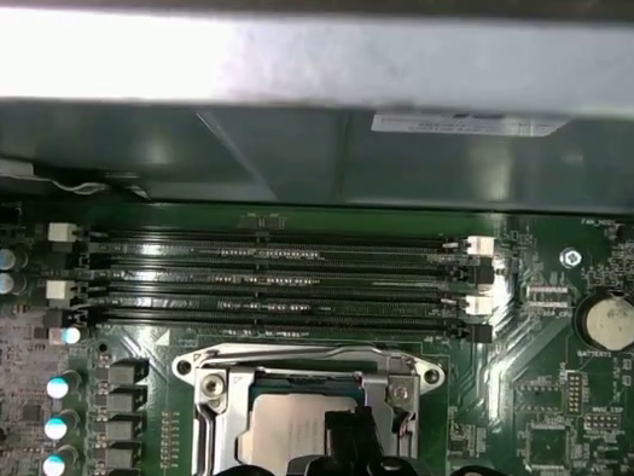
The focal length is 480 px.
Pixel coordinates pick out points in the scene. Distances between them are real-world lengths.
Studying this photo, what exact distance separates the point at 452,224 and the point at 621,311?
0.230 feet

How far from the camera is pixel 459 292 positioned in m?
0.172

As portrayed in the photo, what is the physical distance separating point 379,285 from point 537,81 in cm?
14.9

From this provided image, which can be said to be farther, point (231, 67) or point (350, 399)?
point (350, 399)

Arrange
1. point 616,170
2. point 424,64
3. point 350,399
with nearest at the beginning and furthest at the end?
point 424,64
point 616,170
point 350,399

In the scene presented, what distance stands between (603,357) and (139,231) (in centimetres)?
18.4

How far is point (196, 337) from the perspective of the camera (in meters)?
0.182

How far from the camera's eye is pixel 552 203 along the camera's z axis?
0.168 metres

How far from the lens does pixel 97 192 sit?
0.178m

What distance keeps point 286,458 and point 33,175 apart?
0.127 m

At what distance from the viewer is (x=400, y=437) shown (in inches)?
6.84

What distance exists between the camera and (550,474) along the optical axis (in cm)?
17.9

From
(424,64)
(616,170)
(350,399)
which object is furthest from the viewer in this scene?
(350,399)

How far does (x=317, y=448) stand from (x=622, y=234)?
14.1cm

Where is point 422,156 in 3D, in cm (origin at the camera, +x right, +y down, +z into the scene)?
(2.2, -1.7, 10.1)

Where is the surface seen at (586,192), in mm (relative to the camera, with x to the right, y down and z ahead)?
(82, -14, 144)

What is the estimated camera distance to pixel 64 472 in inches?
7.05

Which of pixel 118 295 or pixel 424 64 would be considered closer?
pixel 424 64

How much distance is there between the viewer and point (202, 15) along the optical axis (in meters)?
0.035

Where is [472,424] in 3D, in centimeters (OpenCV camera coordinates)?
(5.9, 7.1, 18.0)

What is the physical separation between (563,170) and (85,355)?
0.174 meters

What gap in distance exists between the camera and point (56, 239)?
0.549ft

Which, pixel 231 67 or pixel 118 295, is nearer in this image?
pixel 231 67
